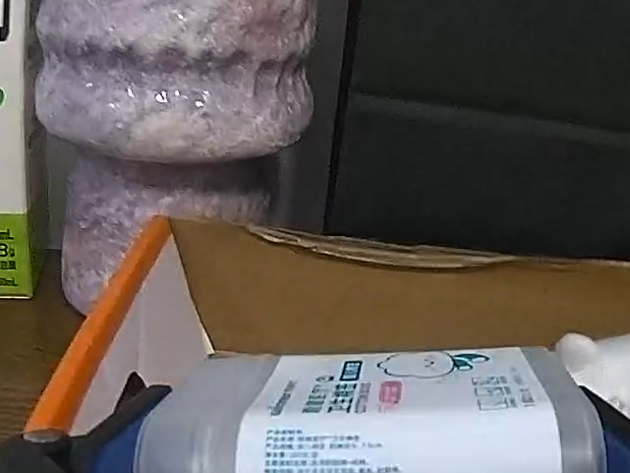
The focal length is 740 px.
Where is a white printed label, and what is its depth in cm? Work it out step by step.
Location: (374, 467)
Opposite edges: (235, 472), (561, 461)
Span in pixels = √((561 - 235)² + (472 - 461)²) = 326 px
Actual span ≈ 4.5 cm
Depth = focal length · actual span / span in pixels = 740 · 4.5 / 326 = 10.2 cm
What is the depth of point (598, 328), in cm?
32.9
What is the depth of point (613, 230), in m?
0.331
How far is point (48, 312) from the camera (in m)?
0.348
